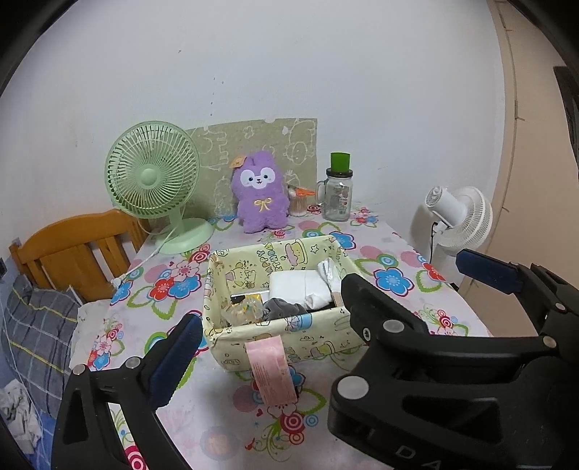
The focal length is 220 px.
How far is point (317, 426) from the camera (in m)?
0.195
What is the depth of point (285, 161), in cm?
62.0
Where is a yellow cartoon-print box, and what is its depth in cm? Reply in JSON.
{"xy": [242, 270], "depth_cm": 34.0}
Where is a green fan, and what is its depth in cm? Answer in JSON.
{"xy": [151, 167], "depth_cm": 34.4}
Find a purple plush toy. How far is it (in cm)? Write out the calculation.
Location: (258, 182)
Edges: (237, 197), (282, 186)
Apparent size = √((282 − 237)² + (197 − 186)²) = 46 px
Actual size ≈ 12.1 cm
Distance = focal length × actual size / apparent size = 220 × 12.1 / 46 = 57.9 cm
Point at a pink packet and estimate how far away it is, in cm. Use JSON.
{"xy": [266, 354], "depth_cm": 21.5}
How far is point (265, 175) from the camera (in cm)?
55.0
